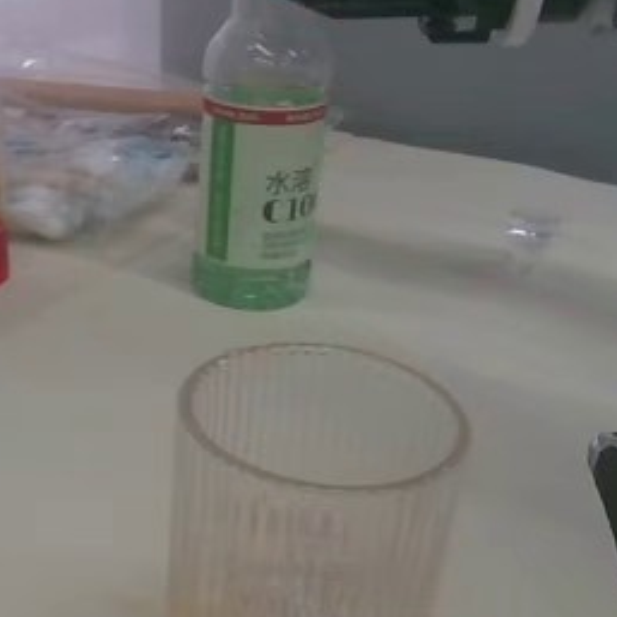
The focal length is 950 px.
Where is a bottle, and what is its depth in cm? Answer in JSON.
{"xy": [267, 58], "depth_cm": 43.1}
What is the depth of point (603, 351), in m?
0.456
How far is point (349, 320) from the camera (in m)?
0.481
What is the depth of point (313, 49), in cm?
43.8
